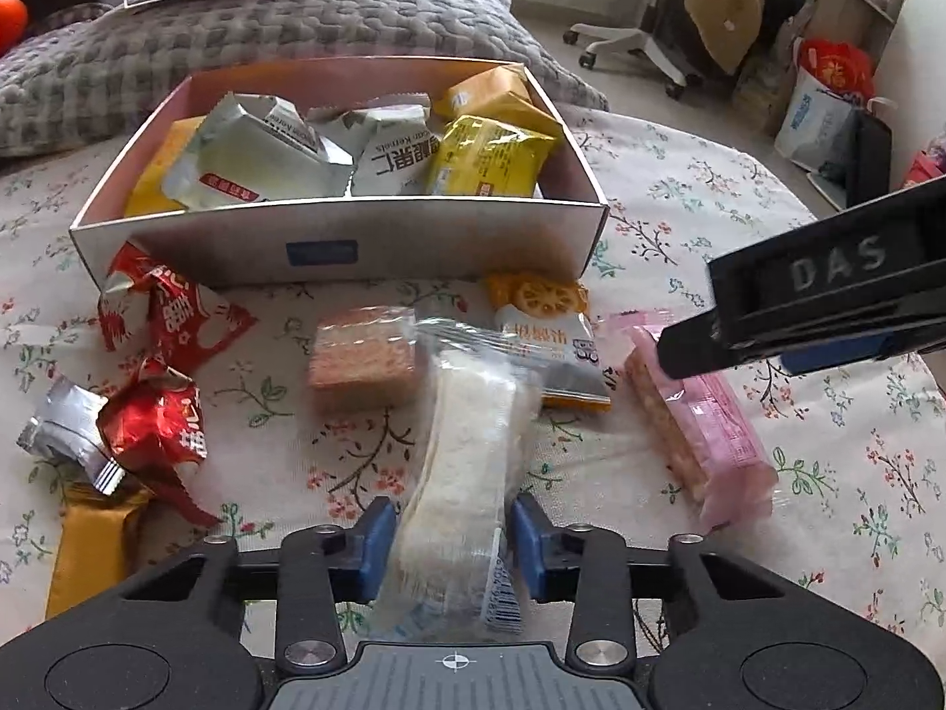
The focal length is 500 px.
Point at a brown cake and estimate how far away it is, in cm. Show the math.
Pixel: (365, 357)
Endpoints: (309, 363), (415, 354)
Size in pixels = √((415 - 309)² + (363 - 354)²) = 106 px
Actual size ≈ 3.9 cm
Depth = focal length · actual size / size in pixels = 500 · 3.9 / 106 = 18.4 cm
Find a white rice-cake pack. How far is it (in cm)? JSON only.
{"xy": [470, 460], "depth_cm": 14.1}
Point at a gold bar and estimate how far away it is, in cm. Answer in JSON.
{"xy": [89, 547], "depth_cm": 13.2}
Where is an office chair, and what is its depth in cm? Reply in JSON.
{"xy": [656, 7], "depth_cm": 130.0}
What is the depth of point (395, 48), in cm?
31.3
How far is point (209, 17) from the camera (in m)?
0.290
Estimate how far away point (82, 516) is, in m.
0.137
